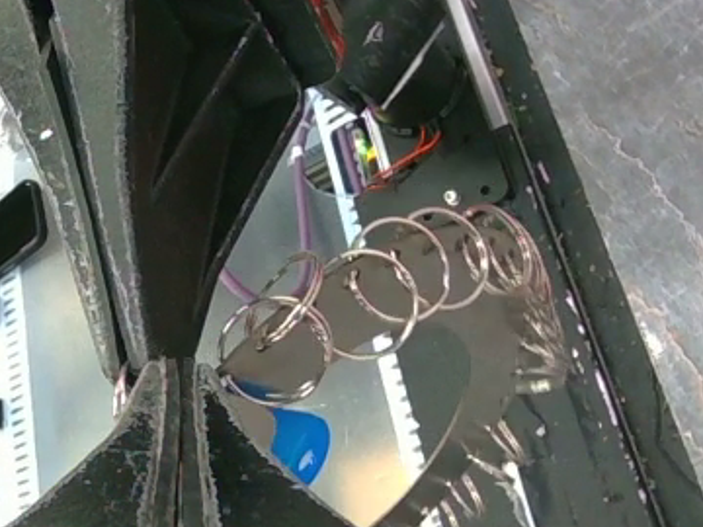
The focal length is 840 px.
the surface at (2, 447)-the surface at (161, 373) closer to camera = surface at (161, 373)
depth margin the surface at (262, 229) over the surface at (157, 162) (centimetres) = 48.6
Euclidean distance the surface at (161, 373) to the surface at (252, 494) (centimetres) = 5.1
